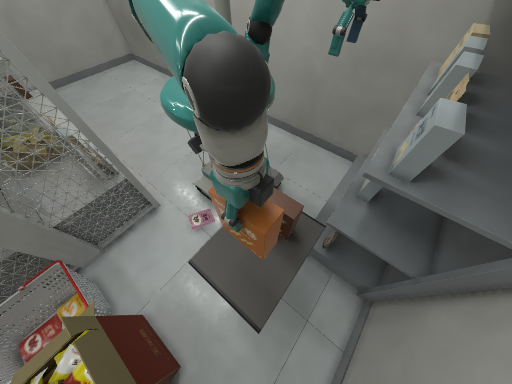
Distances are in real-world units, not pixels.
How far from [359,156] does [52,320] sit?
2.38m

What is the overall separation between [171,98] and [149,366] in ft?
3.76

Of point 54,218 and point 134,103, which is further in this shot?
point 134,103

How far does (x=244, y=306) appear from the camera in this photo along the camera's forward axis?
20.65 inches

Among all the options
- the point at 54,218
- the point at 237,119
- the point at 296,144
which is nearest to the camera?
the point at 237,119

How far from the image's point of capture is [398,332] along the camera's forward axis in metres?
0.71

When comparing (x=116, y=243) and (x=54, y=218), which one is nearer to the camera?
(x=54, y=218)

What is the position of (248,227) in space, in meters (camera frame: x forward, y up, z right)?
(0.311, -0.061, -0.013)

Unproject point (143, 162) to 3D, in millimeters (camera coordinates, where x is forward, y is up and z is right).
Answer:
(1746, 285, -1088)

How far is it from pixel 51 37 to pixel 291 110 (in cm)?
323.5

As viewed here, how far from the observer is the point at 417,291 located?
70.7 cm

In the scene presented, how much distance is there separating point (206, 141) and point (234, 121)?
0.04 metres

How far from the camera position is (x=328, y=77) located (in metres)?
1.37

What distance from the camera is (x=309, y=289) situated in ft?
3.70

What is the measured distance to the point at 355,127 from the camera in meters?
1.49

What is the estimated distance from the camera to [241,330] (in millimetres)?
1019

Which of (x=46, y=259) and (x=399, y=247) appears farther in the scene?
(x=46, y=259)

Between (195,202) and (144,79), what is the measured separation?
2411mm

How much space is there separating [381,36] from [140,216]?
1967 millimetres

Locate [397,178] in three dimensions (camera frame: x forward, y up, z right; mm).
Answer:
(524, 39, 411)

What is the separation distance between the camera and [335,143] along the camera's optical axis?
1.70 meters

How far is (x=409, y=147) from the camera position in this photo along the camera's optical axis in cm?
47.5

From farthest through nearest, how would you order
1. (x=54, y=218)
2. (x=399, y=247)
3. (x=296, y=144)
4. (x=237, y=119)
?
(x=296, y=144) → (x=54, y=218) → (x=399, y=247) → (x=237, y=119)
